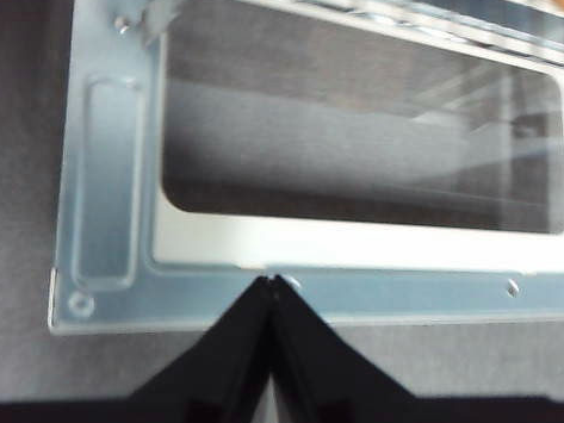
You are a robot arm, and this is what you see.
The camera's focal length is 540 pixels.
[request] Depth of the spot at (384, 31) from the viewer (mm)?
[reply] 251 millimeters
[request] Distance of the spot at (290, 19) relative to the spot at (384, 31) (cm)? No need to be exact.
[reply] 5 centimeters
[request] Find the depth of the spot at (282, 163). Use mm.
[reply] 266 millimeters
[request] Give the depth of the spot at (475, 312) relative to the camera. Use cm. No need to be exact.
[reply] 26 centimeters
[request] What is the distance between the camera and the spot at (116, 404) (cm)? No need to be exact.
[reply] 6 centimeters
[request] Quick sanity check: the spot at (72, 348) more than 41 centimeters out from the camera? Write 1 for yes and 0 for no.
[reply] 0
